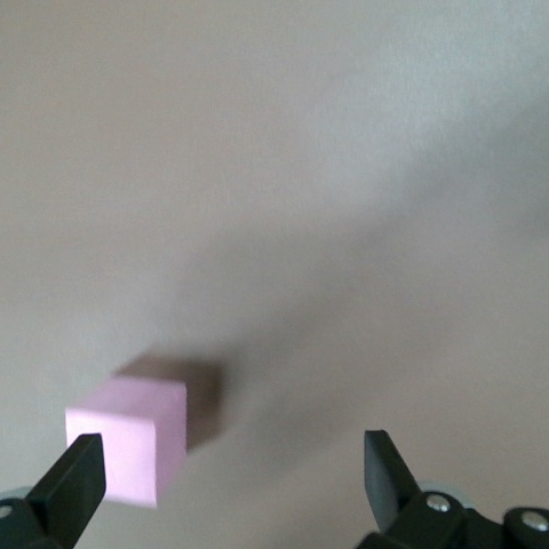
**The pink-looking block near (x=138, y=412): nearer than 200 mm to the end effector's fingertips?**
Yes.

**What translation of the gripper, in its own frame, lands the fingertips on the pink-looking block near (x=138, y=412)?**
70 mm to the left, 43 mm down and 121 mm forward.

